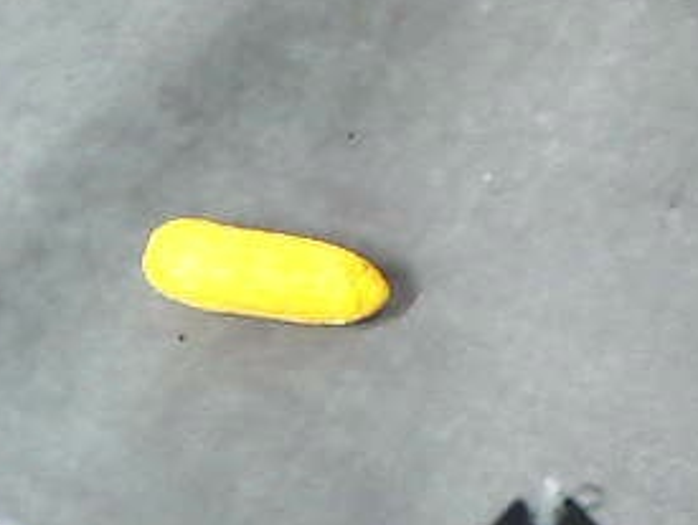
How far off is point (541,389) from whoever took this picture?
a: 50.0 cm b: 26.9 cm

a

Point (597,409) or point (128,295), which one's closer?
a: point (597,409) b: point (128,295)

a

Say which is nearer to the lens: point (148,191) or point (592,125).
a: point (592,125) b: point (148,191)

a

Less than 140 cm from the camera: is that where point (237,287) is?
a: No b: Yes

b

